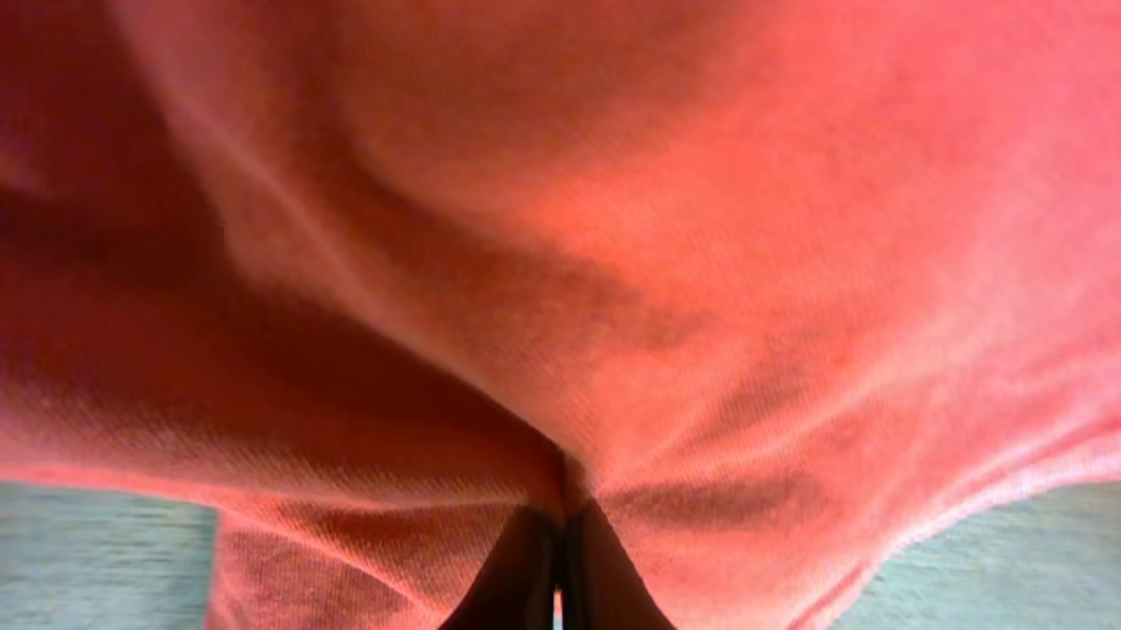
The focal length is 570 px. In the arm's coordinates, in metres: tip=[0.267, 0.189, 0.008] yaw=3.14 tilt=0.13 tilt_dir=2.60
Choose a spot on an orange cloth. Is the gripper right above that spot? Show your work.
Orange cloth: at (461, 259)
Spot straight below the gripper: (546, 465)
Error right in the picture ≈ -0.013 m
Error up in the picture ≈ 0.041 m
Picture right, in the arm's axes = (cos(yaw), sin(yaw)) = (cos(3.14), sin(3.14)) = (-1.000, 0.002)
Picture up, in the arm's axes = (-sin(yaw), cos(yaw)) = (-0.002, -1.000)
Move = error right × picture right + error up × picture up = -0.013 × (-1.000, 0.002) + 0.041 × (-0.002, -1.000) = (0.013, -0.041) m
Target = tip + move = (0.267, 0.189) + (0.013, -0.041) = (0.280, 0.148) m
Length of the move = √(0.013² + (-0.041)²) = 0.043 m
Lined up (within 0.02 m)? 0.043 ≥ 0.02, so no
